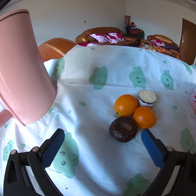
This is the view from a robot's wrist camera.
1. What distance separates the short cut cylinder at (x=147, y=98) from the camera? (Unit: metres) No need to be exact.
0.14 metres
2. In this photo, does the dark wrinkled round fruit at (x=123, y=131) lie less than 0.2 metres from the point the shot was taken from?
yes
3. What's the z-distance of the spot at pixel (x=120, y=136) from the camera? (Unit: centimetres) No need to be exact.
10 centimetres
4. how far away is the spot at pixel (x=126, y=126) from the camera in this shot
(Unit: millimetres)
112 millimetres
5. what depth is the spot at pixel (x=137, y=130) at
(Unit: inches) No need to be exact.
4 inches
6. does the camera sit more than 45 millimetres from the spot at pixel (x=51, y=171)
yes
